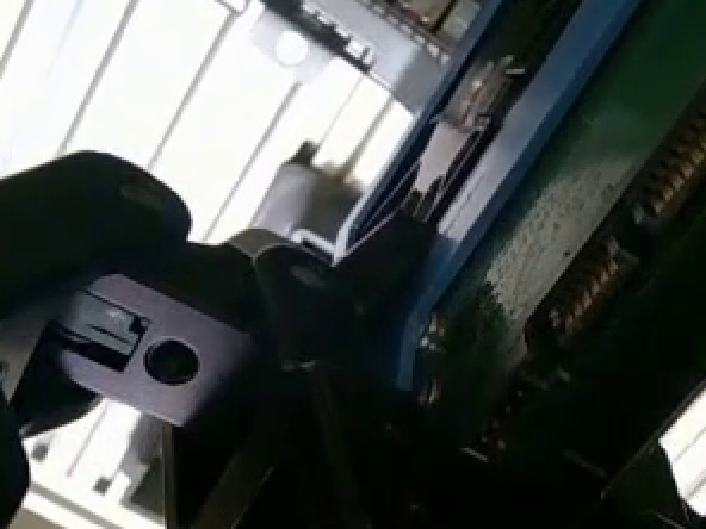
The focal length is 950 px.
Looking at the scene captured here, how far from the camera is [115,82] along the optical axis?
450 mm

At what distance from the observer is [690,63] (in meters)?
0.10

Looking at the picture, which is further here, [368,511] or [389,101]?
[389,101]

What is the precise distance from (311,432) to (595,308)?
0.04 metres

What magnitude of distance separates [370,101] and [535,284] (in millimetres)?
335

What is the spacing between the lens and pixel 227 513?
0.10m

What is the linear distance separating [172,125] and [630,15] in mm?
364

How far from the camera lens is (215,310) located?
111 millimetres

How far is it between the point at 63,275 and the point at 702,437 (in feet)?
1.49

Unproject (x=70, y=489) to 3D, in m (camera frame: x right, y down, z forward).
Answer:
(-0.166, 0.133, 0.562)

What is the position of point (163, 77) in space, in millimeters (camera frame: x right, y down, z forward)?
(-86, -85, 446)

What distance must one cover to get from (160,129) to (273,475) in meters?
0.38

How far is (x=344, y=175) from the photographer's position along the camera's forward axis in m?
0.45

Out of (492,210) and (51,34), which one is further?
(51,34)

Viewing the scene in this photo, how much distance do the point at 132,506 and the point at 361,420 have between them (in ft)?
1.64

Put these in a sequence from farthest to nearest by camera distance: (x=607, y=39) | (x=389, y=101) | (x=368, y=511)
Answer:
(x=389, y=101), (x=607, y=39), (x=368, y=511)

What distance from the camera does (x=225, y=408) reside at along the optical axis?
0.368 feet

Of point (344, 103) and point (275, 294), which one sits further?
point (344, 103)

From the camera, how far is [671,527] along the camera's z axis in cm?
10.1

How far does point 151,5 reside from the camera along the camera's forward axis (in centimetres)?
43.3

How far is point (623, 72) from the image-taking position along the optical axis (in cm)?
11.1

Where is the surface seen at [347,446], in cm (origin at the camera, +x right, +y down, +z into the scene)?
(0.0, 1.7, 8.8)

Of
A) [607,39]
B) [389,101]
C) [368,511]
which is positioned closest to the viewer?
[368,511]
